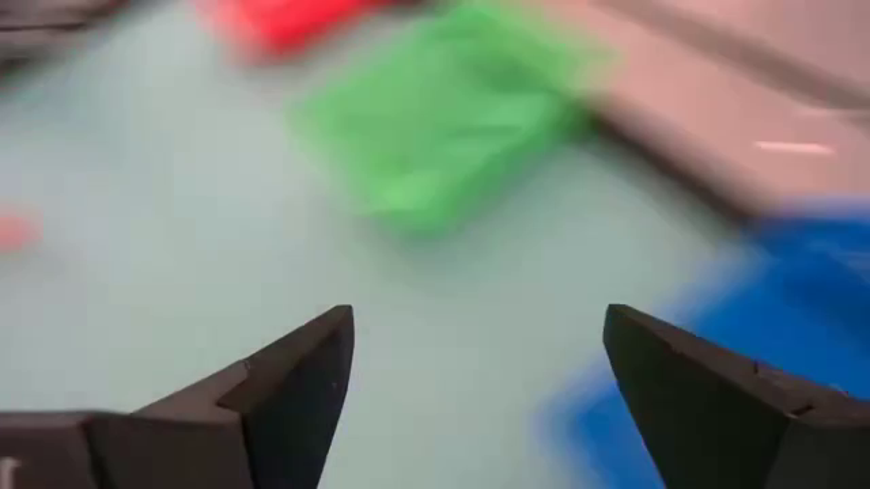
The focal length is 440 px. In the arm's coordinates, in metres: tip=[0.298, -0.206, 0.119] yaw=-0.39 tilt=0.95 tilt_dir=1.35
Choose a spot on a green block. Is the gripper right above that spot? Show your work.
Green block: pixel (430, 124)
Spot straight below the gripper: (514, 418)
Offset right in the picture ≈ -0.040 m
Offset up in the picture ≈ 0.193 m
Picture right, in the arm's axes = (cos(yaw), sin(yaw)) = (cos(-0.39), sin(-0.39)) = (0.925, -0.380)
Picture up, in the arm's axes = (-sin(yaw), cos(yaw)) = (0.380, 0.925)
Move = offset right · picture right + offset up · picture up = -0.040 · (0.925, -0.380) + 0.193 · (0.380, 0.925) = (0.036, 0.194) m
Goal = tip + move = (0.298, -0.206) + (0.036, 0.194) = (0.334, -0.012) m
Length of the move = √(0.036² + 0.194²) = 0.197 m
Lined up (within 0.02 m)? 0.197 ≥ 0.02, so no
